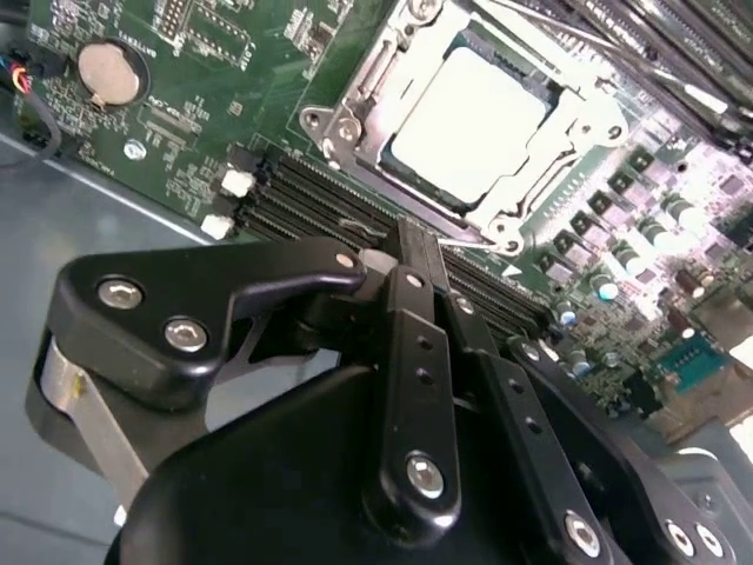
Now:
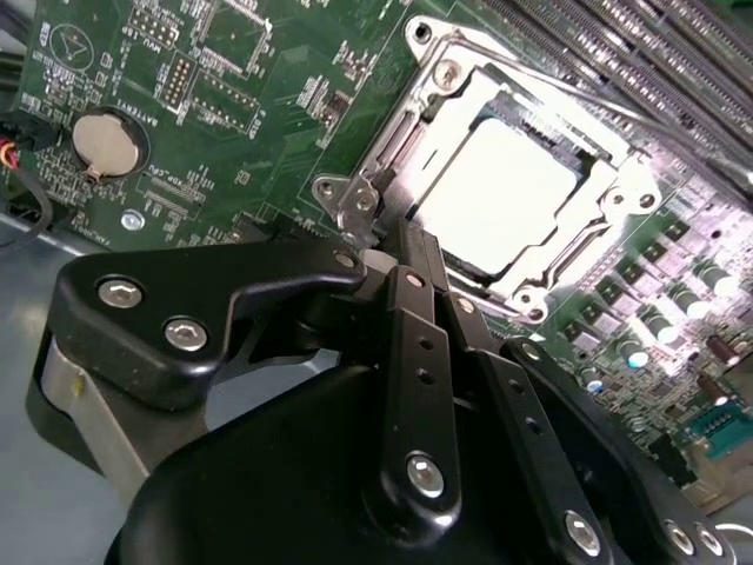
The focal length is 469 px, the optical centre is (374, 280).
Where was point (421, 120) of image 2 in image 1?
[398, 50]
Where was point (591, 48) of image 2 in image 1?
out of view
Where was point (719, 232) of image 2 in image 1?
[685, 165]
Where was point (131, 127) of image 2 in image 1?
[131, 57]
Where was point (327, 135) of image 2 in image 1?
[313, 67]
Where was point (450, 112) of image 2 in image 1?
[423, 41]
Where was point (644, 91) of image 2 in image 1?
[610, 22]
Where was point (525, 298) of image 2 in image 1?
[500, 227]
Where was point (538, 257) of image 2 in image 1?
[511, 187]
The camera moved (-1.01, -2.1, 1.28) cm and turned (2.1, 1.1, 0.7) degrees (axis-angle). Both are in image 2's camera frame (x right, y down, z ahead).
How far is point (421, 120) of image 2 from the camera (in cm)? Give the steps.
Same point in image 1: (398, 50)
Lens distortion: small
Without the rotation = (398, 50) rotated by (-2.1, -1.1, -0.7) degrees = (386, 71)
Disparity in y = 71 - 120 = -49 px
Pixels from centre = 71 - 280 = -209 px
Depth = (focal length · move down - pixels from centre · move ahead) / disparity = (469 · (-2.1) - (-209) · 1.28) / (-49) = (-984.9 - (-267.52)) / (-49) = -717.38 / (-49) = 14.6 cm
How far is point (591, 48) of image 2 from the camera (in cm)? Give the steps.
Same point in image 1: out of view, so can't triangulate
Depth ≈ 13.3 cm
